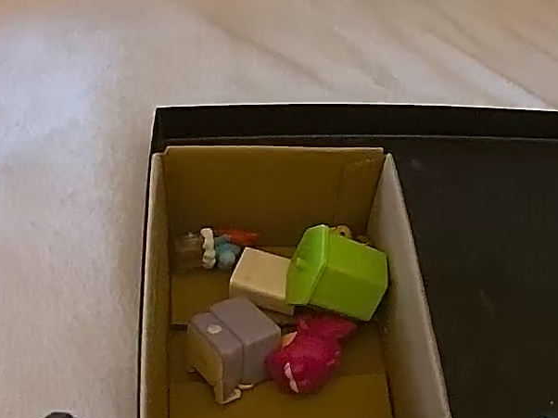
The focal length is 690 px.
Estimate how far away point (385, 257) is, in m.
0.428
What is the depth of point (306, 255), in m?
0.426
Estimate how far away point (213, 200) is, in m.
0.452
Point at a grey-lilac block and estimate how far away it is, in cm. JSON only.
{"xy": [233, 344], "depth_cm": 39.4}
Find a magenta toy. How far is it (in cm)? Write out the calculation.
Pixel: (311, 362)
Edges: (288, 336), (337, 368)
Apparent size = sqrt((337 - 288)**2 + (368 - 336)**2) = 59 px
Real size ~ 3.5 cm
Depth = focal length * real size / apparent size = 690 * 3.5 / 59 = 40.9 cm
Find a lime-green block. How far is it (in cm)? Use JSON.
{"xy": [342, 272], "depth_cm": 40.8}
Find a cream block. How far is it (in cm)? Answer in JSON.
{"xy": [260, 279], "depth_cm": 44.9}
